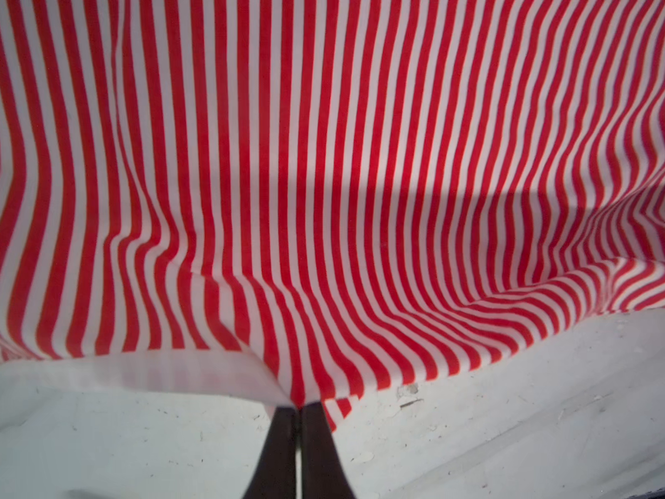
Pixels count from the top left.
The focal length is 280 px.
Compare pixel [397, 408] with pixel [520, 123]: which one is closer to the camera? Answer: pixel [520, 123]
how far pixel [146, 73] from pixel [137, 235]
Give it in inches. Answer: 2.8
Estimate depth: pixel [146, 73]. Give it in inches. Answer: 4.5
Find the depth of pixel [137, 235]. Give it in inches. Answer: 5.3
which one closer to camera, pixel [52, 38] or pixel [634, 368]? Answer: pixel [52, 38]
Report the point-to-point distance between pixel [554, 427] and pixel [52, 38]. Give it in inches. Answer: 16.0
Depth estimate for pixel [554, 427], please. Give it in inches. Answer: 10.3
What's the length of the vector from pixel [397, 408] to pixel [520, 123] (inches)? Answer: 7.4
